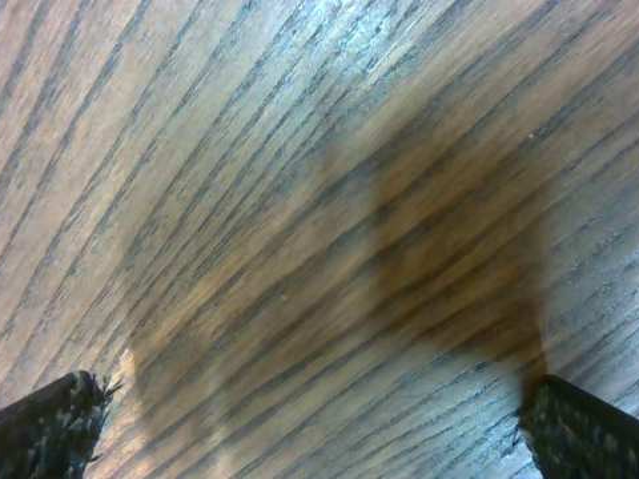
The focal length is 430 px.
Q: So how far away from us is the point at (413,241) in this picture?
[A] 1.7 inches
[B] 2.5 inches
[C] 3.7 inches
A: [C]
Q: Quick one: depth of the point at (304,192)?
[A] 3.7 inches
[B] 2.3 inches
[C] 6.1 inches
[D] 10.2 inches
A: [A]
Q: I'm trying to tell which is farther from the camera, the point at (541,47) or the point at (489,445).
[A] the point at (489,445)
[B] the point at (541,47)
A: [A]
